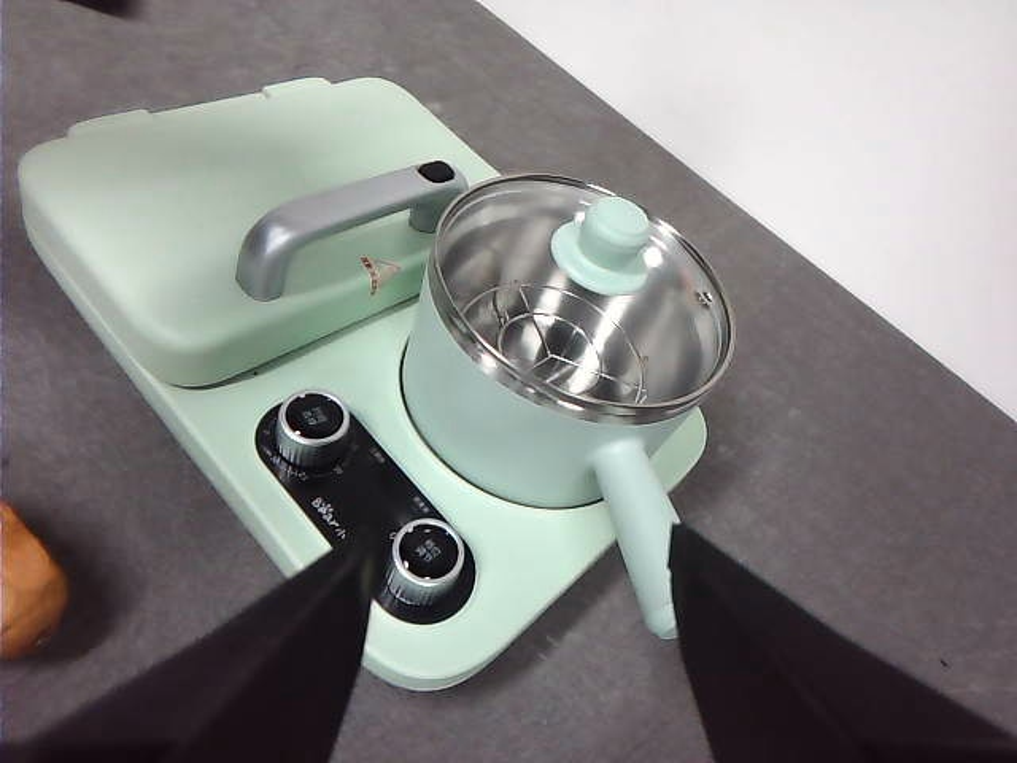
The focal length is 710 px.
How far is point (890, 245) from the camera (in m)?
0.65
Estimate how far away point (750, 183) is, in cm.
71.4
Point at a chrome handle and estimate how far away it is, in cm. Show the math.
Location: (342, 223)
Endpoints: (237, 269), (460, 173)
Size in the image = sqrt((460 - 237)**2 + (269 - 173)**2) = 243 px
True size ~ 13.4 cm
Depth = focal length * true size / size in the image = 710 * 13.4 / 243 = 39.2 cm
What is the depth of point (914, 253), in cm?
64.3
